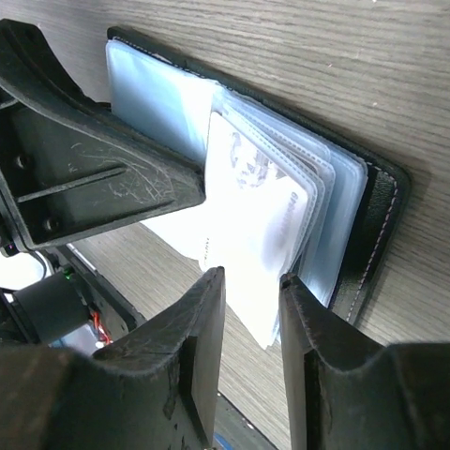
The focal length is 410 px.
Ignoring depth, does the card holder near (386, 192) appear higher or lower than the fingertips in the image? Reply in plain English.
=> The card holder near (386, 192) is higher in the image.
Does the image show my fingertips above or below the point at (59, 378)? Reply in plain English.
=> The fingertips appear above the point at (59, 378) in the image.
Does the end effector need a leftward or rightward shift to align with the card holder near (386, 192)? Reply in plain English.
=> From what I can see, right.
